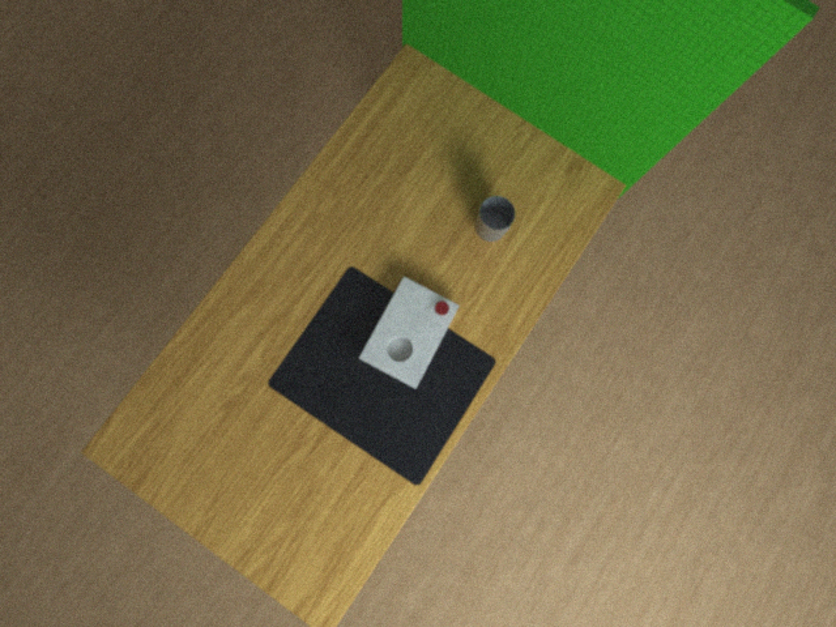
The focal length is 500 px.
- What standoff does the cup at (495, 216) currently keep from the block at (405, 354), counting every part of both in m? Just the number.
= 0.161
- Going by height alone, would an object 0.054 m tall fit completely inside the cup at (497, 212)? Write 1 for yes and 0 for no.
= 1
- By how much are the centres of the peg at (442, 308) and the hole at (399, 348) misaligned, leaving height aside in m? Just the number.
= 0.119
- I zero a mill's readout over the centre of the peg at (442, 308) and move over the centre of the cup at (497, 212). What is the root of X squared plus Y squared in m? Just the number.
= 0.220
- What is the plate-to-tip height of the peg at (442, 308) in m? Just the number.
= 0.006
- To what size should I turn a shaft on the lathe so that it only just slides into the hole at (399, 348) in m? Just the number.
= 0.052
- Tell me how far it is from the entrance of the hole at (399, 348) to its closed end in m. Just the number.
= 0.018
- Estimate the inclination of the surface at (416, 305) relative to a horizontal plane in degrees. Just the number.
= 0
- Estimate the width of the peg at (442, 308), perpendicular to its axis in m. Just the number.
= 0.029
